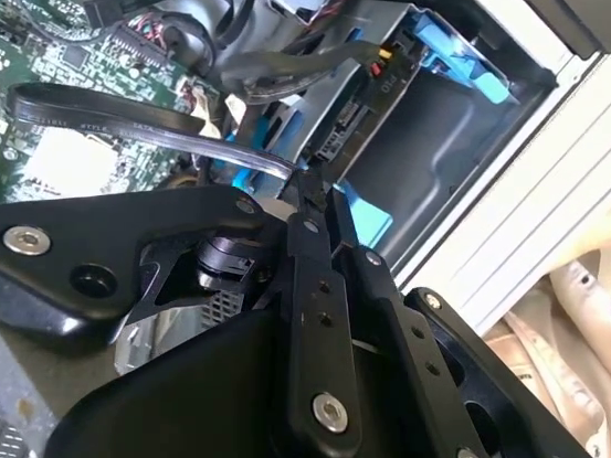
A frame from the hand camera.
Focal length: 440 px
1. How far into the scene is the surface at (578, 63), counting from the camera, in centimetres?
16.7cm
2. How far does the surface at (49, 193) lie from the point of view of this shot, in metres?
0.294m
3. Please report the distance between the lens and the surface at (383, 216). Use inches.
7.9in
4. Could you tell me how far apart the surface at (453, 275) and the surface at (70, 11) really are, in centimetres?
38.8cm
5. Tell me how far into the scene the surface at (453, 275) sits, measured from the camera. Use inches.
17.5in
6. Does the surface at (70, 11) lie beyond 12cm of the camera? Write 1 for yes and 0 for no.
1
